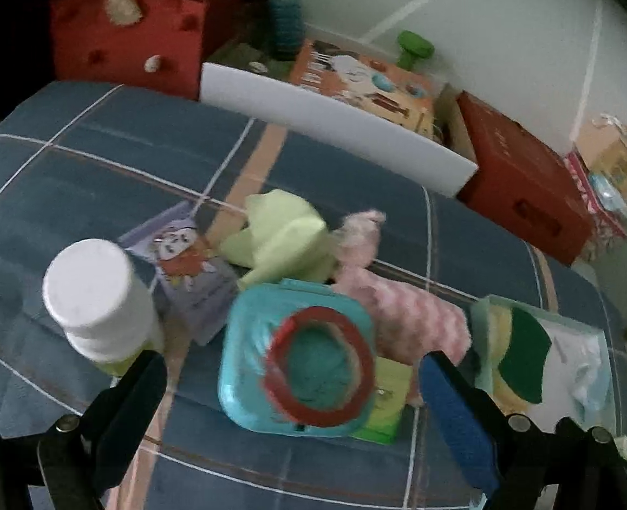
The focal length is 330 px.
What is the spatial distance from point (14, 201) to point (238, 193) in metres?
0.235

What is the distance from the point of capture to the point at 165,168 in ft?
0.998

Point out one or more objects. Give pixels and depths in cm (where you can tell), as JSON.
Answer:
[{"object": "purple cartoon card", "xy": [189, 259], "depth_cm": 23.2}, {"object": "blue plaid cloth", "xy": [86, 161], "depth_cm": 27.6}, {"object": "light green cloth", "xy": [287, 237], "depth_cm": 25.2}, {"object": "red ring", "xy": [298, 367]}, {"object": "pink-and-white knitted cloth", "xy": [406, 318], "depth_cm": 22.1}, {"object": "small green packet", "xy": [387, 402], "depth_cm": 22.5}]

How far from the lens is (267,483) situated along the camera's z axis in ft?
0.630

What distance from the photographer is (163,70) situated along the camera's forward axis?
1.297 feet

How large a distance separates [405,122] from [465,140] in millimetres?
119

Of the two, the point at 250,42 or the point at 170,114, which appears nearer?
the point at 170,114

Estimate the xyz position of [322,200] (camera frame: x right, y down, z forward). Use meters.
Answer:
(0.010, -0.058, 0.349)

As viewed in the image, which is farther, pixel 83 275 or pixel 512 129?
pixel 512 129

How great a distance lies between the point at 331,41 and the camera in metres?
0.599

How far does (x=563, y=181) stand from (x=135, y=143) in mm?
788

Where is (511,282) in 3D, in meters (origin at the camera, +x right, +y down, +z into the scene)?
(0.262, 0.034, 0.383)

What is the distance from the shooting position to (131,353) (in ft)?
0.533

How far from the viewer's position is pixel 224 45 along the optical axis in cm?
42.6

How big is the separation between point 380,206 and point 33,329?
36.6 centimetres

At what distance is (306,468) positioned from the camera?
0.206m

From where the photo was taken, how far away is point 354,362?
0.156 m

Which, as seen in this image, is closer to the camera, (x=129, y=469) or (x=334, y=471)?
(x=129, y=469)
